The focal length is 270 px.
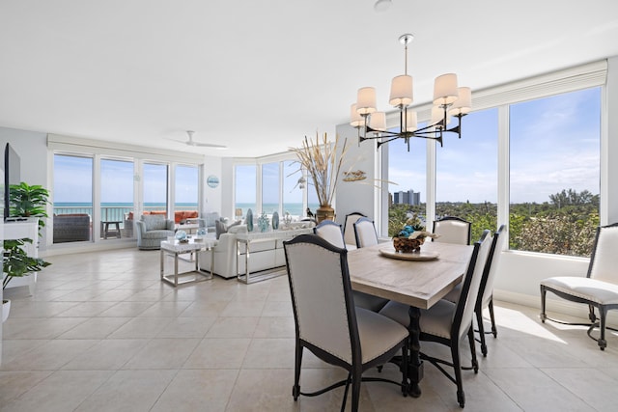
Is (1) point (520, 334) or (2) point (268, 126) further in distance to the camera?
(2) point (268, 126)

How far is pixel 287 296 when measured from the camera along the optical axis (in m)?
3.32

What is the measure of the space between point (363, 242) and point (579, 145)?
2.65m

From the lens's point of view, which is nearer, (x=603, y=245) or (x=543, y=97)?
(x=603, y=245)

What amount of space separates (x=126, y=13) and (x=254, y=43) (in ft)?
3.17

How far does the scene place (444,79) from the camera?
6.55 feet

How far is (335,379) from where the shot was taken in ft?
5.89

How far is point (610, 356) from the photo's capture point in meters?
2.06

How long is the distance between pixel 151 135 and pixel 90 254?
9.49 feet

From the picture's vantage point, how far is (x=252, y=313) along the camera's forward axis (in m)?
2.84

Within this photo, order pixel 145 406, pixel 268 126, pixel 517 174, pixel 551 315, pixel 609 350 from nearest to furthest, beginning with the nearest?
1. pixel 145 406
2. pixel 609 350
3. pixel 551 315
4. pixel 517 174
5. pixel 268 126

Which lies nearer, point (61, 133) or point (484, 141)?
point (484, 141)

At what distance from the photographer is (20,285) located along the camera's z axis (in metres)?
3.23

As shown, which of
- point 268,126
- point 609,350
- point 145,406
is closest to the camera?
point 145,406

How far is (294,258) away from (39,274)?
502 centimetres

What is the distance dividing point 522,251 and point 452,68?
91.2 inches

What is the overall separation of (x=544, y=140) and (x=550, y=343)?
2306mm

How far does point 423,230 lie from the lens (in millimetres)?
2377

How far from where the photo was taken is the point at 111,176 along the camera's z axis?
260 inches

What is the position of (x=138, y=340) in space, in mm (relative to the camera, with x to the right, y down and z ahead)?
(-1424, 1121, 2266)

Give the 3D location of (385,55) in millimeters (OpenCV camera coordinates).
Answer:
(739, -1449, 2609)

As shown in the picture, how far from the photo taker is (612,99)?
2.64m

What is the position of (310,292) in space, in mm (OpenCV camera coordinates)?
(7, 446, 1391)
